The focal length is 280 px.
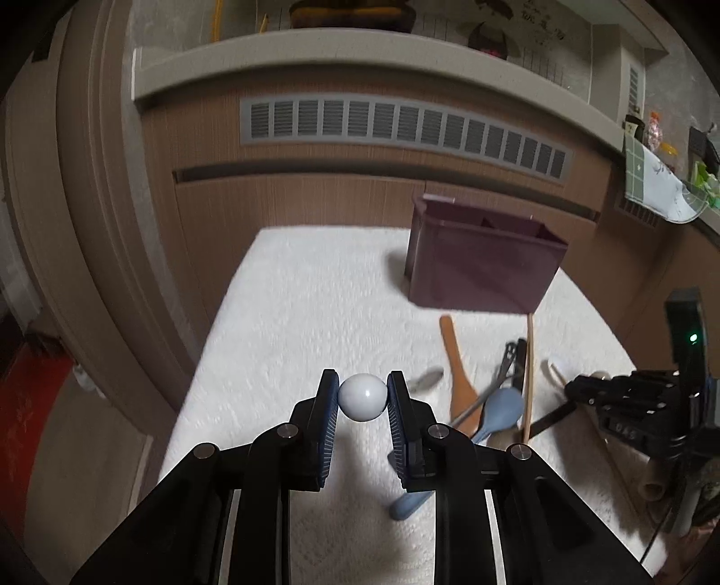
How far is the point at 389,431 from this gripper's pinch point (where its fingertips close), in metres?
0.090

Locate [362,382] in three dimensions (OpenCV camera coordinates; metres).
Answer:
(0.001, 0.032, 0.111)

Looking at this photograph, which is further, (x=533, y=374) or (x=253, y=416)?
(x=533, y=374)

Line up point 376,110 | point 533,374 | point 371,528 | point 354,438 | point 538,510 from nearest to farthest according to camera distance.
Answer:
1. point 538,510
2. point 371,528
3. point 354,438
4. point 533,374
5. point 376,110

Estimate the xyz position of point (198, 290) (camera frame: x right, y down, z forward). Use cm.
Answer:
(-35.0, -3.1, 52.6)

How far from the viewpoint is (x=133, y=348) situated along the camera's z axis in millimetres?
445

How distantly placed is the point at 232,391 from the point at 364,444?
115 mm

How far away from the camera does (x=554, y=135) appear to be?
0.340 meters

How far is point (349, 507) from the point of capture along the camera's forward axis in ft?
0.478

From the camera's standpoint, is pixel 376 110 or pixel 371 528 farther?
pixel 376 110

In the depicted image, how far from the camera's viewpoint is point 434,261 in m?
0.270

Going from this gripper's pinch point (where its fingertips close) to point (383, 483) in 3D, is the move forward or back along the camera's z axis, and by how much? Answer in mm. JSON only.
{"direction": "forward", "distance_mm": 30}

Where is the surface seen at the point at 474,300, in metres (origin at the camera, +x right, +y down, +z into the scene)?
(0.130, -0.004, 0.299)

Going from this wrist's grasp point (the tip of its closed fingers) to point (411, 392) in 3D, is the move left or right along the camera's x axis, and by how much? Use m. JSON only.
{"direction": "right", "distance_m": 0.043}

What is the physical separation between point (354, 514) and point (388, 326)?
0.599 feet

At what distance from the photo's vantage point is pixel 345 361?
0.798 feet

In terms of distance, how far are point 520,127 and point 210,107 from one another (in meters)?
0.510

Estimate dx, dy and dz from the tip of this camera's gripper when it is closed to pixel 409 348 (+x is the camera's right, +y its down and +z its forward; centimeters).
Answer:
(4.7, 0.8, 13.0)

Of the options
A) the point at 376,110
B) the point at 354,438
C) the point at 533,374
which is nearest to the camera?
the point at 354,438

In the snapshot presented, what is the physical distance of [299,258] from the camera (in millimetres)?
370

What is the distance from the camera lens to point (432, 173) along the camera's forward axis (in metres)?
0.413

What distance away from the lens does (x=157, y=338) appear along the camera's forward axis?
1.477ft

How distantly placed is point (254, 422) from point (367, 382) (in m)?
0.127

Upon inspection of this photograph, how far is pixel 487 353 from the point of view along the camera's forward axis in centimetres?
26.1

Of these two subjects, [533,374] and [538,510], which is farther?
[533,374]

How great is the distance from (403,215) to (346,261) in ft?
0.505

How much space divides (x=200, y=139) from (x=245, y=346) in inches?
14.14
